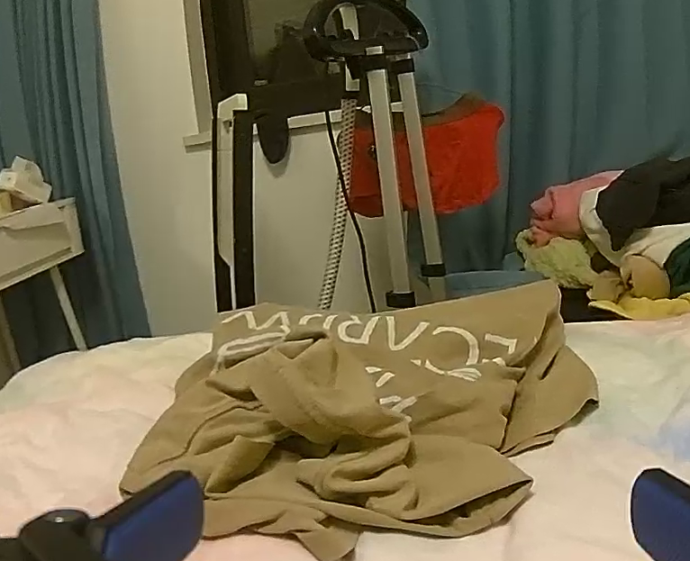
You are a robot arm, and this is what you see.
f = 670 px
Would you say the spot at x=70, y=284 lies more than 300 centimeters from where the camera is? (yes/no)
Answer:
No
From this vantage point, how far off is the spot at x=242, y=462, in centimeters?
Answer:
37.5 centimeters
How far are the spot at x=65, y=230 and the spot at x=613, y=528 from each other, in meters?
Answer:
1.893 meters
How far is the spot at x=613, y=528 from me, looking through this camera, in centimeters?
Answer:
31.9 centimeters
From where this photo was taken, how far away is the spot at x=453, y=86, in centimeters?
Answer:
150.3 centimeters
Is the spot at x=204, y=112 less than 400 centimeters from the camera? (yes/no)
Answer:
Yes
